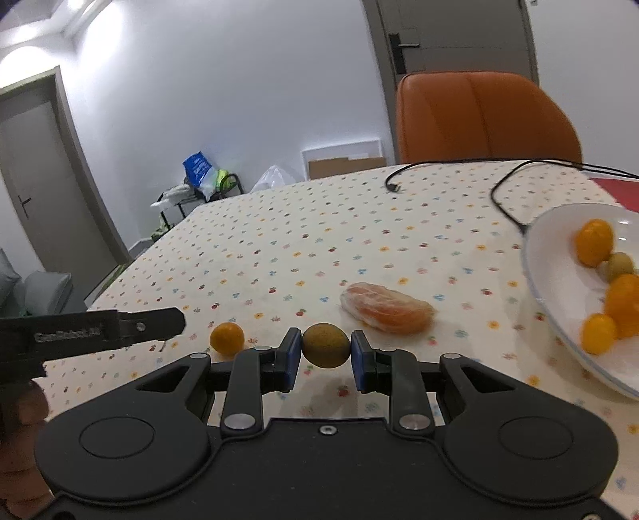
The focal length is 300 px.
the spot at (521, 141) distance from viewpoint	51.9 centimeters
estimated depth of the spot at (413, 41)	116.2 centimeters
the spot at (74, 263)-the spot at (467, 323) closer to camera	The spot at (467, 323)
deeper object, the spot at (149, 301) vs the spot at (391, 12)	The spot at (391, 12)
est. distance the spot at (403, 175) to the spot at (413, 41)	128.8 centimeters
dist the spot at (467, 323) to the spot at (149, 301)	31.9 centimeters
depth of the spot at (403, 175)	42.1 centimeters
